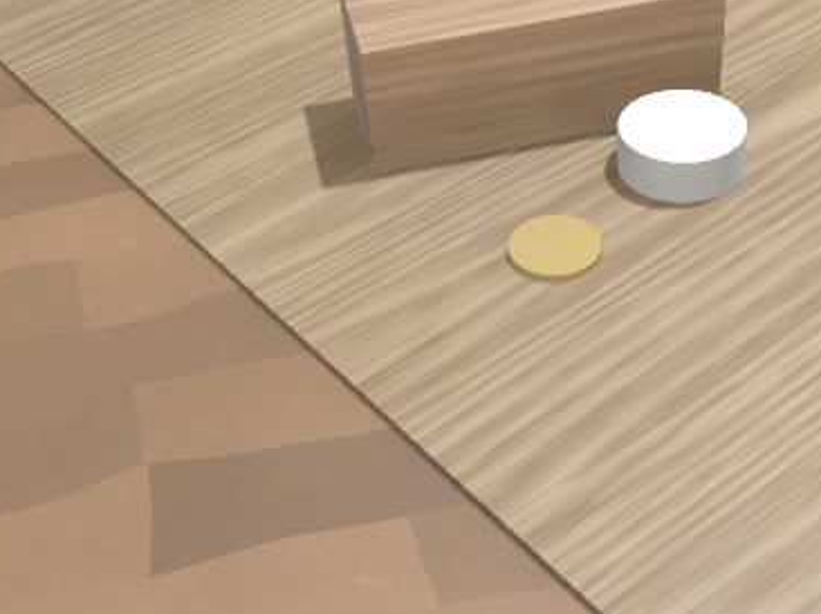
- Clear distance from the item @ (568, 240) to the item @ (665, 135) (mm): 18 millimetres
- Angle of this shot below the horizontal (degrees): 42 deg
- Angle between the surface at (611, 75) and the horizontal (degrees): 90 deg
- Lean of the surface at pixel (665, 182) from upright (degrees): 0 deg
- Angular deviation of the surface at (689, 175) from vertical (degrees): 0 deg
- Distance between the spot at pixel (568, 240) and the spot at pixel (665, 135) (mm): 37 millimetres
